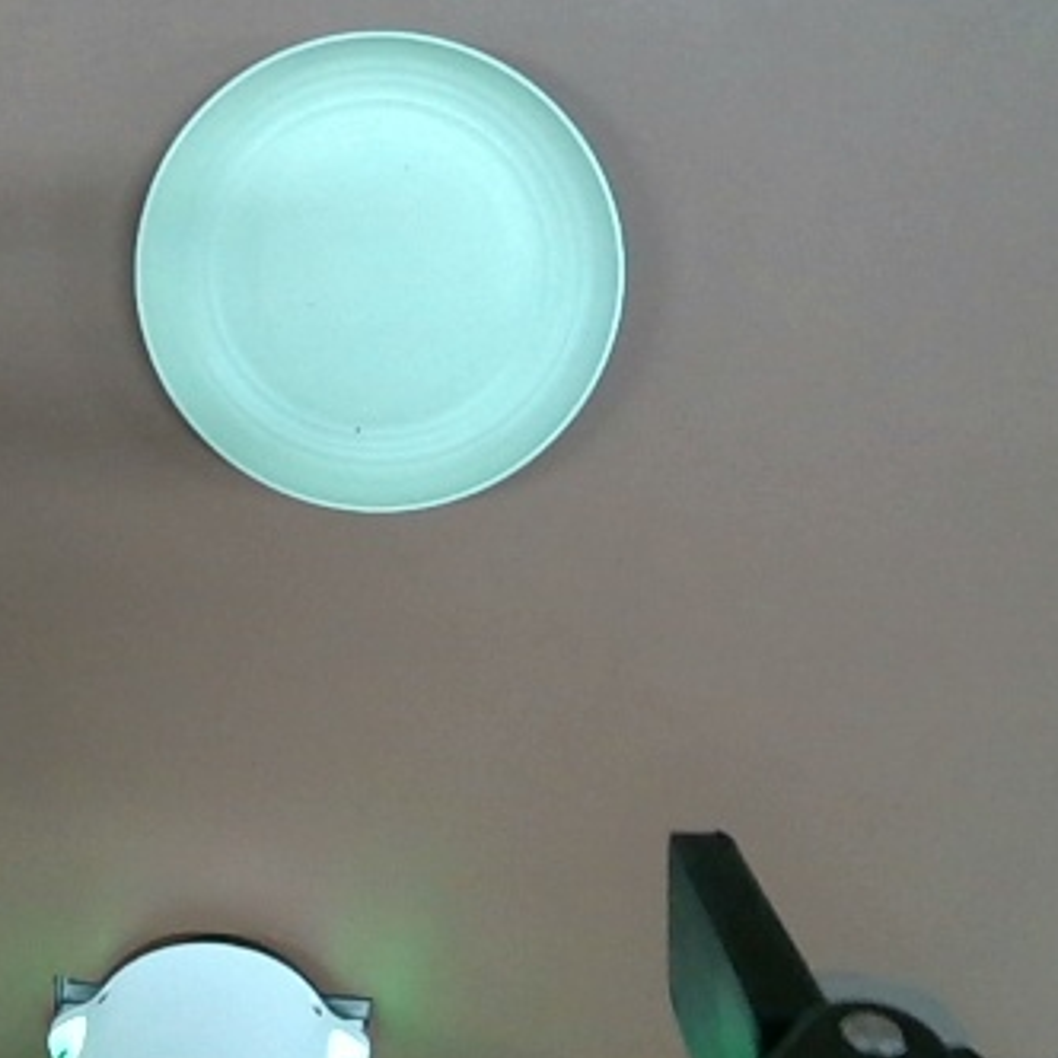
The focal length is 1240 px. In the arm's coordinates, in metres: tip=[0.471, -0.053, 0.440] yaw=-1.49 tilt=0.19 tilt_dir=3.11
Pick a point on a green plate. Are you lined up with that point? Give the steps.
Green plate: pixel (380, 272)
Where the gripper would land: (372, 258)
Offset right in the picture ≈ 0.004 m
Offset up in the picture ≈ -0.006 m
Picture right, in the arm's axes = (cos(yaw), sin(yaw)) = (cos(-1.49), sin(-1.49)) = (0.081, -0.997)
Picture up, in the arm's axes = (-sin(yaw), cos(yaw)) = (0.997, 0.081)
Move = offset right × picture right + offset up × picture up = 0.004 × (0.081, -0.997) + (-0.006) × (0.997, 0.081) = (-0.006, -0.004) m
New position = tip + move = (0.471, -0.053) + (-0.006, -0.004) = (0.465, -0.057) m
Distance to move = √((-0.006)² + (-0.004)²) = 0.007 m
Lined up (within 0.02 m)? 0.007 < 0.02, so yes
